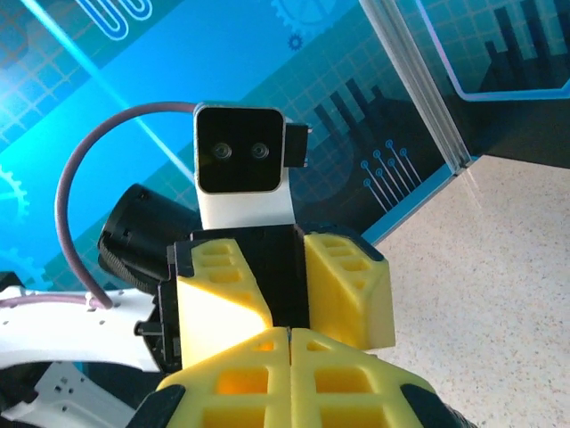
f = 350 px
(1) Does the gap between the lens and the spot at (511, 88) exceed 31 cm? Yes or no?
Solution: Yes.
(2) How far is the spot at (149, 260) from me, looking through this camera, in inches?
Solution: The depth is 9.1 in.
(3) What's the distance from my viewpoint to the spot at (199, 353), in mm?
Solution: 109 mm.
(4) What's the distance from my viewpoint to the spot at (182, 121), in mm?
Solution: Close to 666 mm.
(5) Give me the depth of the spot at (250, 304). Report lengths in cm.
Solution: 10.1 cm.
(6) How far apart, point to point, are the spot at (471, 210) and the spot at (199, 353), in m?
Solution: It comes to 0.671 m.
